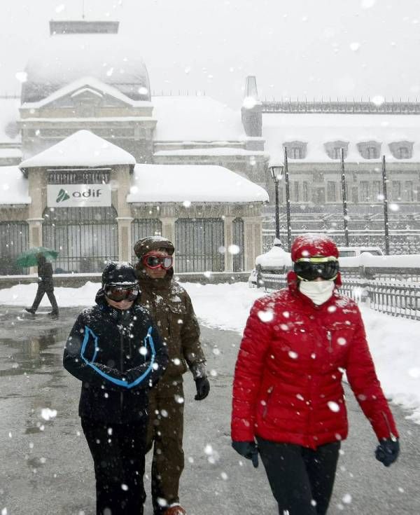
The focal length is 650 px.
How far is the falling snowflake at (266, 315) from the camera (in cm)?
302.5
